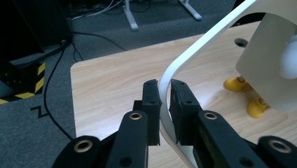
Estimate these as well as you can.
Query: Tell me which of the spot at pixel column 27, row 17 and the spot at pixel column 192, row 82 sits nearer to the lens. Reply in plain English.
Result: The nearer to the camera, of the spot at pixel column 27, row 17 and the spot at pixel column 192, row 82, is the spot at pixel column 192, row 82.
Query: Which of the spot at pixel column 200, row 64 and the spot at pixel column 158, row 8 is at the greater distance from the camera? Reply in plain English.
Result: Comparing the spot at pixel column 158, row 8 and the spot at pixel column 200, row 64, the more distant object is the spot at pixel column 158, row 8.
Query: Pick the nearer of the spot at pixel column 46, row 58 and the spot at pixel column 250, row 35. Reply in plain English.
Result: Measured from the camera, the closer of the spot at pixel column 46, row 58 and the spot at pixel column 250, row 35 is the spot at pixel column 250, row 35.
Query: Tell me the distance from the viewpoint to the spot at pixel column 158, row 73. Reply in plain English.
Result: The distance between the camera and the spot at pixel column 158, row 73 comes out to 424 millimetres.
